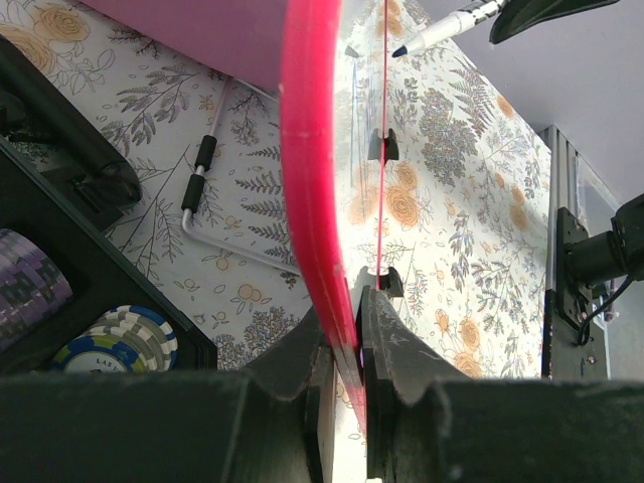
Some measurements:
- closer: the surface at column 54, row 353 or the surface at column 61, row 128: surface at column 54, row 353
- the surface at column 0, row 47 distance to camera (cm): 24.8
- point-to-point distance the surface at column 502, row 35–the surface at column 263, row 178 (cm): 19.6
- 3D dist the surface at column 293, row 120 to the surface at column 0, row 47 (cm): 26.4
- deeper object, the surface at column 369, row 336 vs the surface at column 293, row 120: surface at column 369, row 336
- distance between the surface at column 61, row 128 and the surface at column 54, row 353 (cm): 12.8
